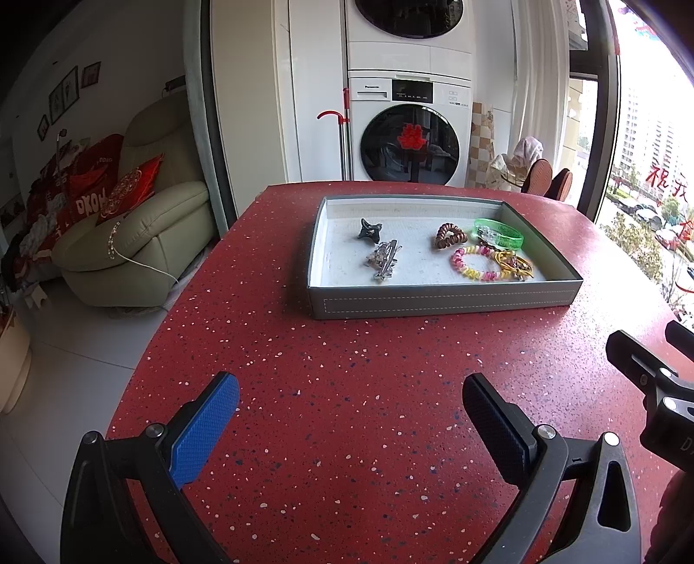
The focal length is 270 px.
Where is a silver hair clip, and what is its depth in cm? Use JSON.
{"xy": [381, 259], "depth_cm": 27.9}
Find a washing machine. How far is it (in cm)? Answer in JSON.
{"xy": [410, 126], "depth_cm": 106.0}
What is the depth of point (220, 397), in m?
0.09
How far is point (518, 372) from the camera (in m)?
0.18
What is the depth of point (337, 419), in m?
0.17
